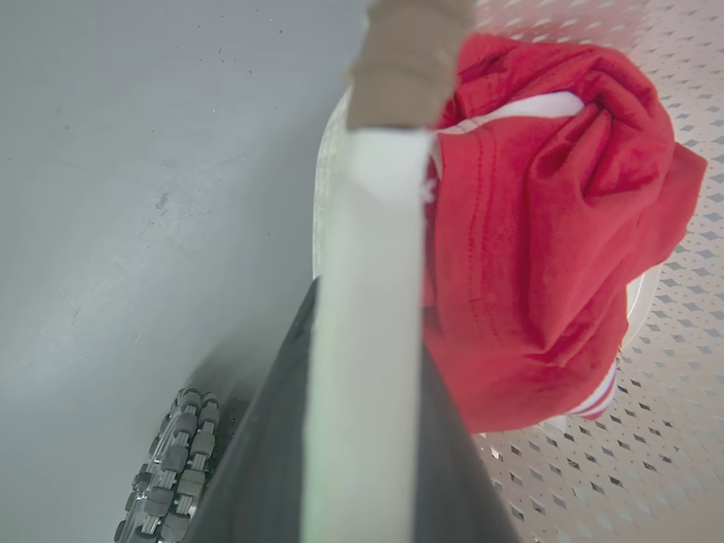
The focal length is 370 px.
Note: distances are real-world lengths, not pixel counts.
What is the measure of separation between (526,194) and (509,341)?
5.5cm

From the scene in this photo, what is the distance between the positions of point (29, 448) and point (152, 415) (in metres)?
0.148

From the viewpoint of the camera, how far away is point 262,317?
0.461m

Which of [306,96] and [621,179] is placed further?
[306,96]

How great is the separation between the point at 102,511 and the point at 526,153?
632 millimetres

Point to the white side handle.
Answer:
[372,227]

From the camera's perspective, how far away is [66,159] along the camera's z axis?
36.4cm

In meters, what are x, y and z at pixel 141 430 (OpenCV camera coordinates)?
(-0.272, 0.197, 0.454)

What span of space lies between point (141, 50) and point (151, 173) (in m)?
0.123

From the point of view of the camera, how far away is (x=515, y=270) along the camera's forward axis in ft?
0.446

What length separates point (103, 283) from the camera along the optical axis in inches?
15.76

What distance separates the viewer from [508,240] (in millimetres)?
136

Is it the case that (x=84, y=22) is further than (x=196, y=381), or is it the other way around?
(x=196, y=381)

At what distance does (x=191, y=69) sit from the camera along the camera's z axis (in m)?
0.370

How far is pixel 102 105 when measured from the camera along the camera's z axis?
36.1 cm

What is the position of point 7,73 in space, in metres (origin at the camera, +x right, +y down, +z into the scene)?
(-0.351, -0.195, 0.339)

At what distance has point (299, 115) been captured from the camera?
399 mm

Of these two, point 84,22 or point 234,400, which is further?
point 234,400
